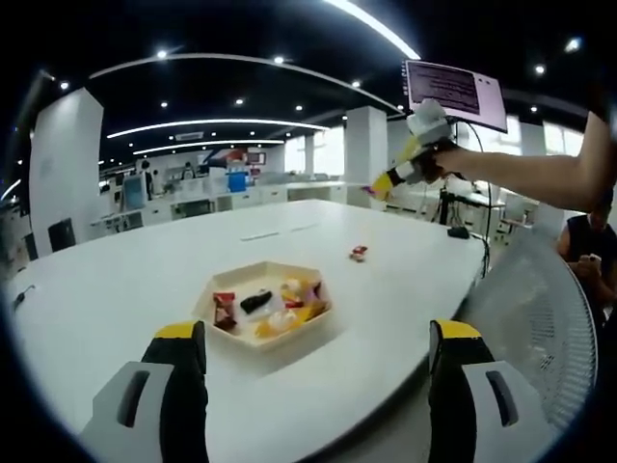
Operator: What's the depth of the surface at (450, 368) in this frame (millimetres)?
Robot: Close to 57 mm.
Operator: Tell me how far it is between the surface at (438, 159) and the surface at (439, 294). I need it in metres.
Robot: Estimated: 0.237 m.
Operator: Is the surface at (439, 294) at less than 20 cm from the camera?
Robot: No.
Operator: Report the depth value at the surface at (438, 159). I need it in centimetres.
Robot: 26.9 cm, roughly.
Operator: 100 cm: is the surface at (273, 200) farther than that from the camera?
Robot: Yes.
